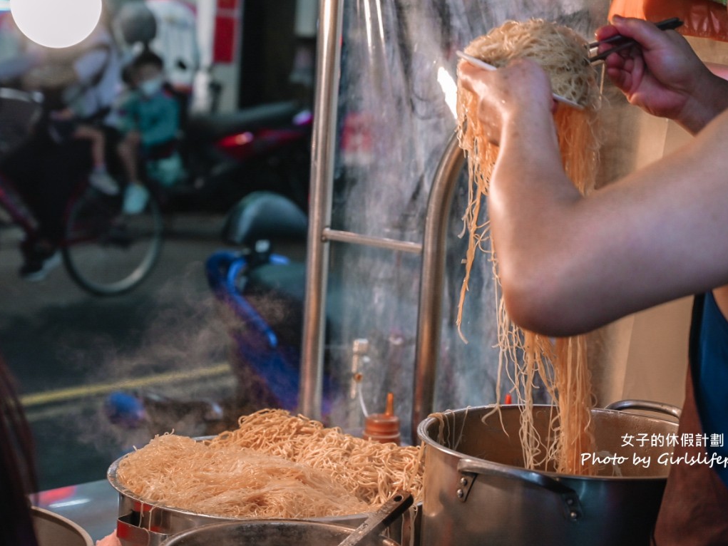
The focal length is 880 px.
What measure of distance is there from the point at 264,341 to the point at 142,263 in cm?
498

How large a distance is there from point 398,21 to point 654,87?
6.27 feet

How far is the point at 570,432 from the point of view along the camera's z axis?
7.43 ft

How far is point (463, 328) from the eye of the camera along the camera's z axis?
12.1ft

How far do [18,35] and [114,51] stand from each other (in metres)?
1.28

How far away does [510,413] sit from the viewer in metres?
2.39

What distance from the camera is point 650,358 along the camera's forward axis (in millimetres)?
3306

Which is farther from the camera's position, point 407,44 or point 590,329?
point 407,44

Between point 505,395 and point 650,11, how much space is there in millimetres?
1363

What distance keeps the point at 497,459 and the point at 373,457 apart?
1.26ft

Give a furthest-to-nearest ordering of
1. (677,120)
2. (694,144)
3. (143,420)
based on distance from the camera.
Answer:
1. (143,420)
2. (677,120)
3. (694,144)

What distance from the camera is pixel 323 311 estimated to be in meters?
3.63

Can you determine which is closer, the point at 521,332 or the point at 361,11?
the point at 521,332

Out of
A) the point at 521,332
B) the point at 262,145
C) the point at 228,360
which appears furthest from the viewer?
the point at 262,145

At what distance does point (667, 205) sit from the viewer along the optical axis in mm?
1214

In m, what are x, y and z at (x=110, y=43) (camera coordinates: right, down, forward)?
(-3.62, -3.27, 12.54)

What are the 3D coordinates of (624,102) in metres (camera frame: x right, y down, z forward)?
(0.97, -0.64, 3.28)

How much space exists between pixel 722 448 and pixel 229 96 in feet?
45.4

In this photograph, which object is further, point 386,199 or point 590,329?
point 386,199

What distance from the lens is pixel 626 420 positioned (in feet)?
7.75

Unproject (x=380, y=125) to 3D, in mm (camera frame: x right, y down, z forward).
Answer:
(75, -668, 3981)

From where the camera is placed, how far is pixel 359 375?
330 centimetres

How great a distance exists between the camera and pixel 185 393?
7825mm
